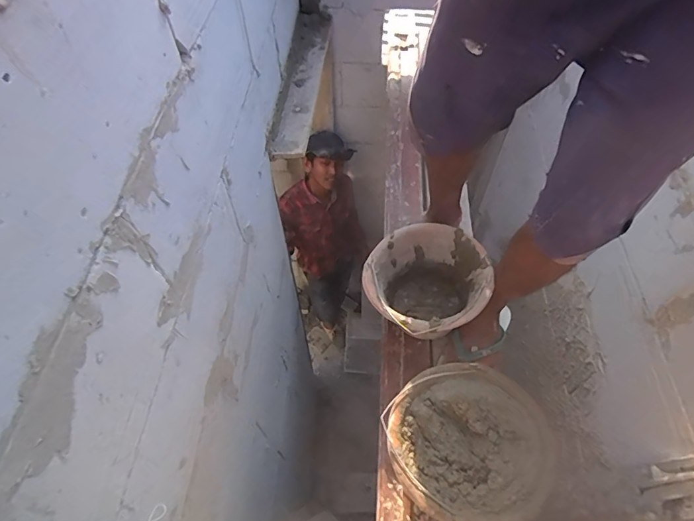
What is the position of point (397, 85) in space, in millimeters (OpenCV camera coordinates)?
(188, -650, 1584)

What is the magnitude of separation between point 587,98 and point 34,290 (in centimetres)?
59.8

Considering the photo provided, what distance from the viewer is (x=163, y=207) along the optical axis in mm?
546

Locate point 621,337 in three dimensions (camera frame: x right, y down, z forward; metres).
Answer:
(0.597, 0.167, 0.908)

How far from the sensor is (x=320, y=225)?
210.0 cm

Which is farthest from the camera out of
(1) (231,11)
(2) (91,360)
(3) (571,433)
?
(3) (571,433)

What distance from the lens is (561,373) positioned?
45.99 inches

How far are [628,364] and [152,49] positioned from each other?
102.0cm

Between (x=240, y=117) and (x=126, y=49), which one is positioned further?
(x=240, y=117)

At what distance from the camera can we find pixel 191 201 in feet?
2.11

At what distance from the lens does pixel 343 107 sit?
1.95 metres

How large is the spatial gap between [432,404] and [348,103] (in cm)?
158.6

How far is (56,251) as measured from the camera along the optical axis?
1.181ft

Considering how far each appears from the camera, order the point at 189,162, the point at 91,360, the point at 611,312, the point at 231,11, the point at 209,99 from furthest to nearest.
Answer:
the point at 611,312 > the point at 231,11 > the point at 209,99 > the point at 189,162 > the point at 91,360

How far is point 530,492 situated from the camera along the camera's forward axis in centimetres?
62.9

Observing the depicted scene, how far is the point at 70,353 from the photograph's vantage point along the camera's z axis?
38.0 cm

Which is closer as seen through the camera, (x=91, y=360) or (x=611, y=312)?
(x=91, y=360)

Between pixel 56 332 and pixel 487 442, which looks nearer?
pixel 56 332

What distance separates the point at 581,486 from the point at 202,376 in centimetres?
93.5

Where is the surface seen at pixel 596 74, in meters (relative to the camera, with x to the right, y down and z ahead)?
(0.291, -0.216, 0.494)

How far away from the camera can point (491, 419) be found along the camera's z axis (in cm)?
70.2

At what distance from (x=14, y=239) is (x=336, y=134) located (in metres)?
1.82

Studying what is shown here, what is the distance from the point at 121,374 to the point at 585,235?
1.928 ft
